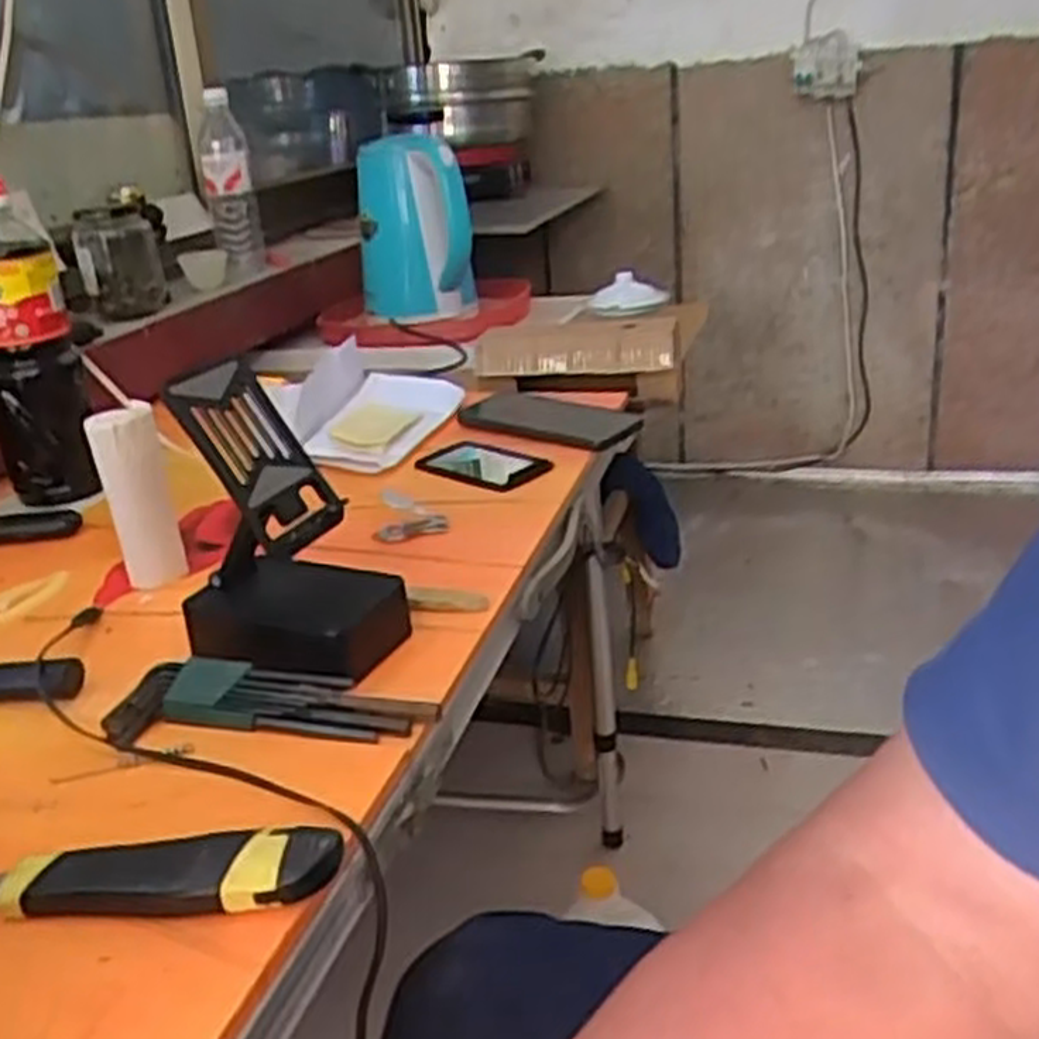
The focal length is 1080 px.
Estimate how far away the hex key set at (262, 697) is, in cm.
58.7
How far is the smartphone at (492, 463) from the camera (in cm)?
90.2
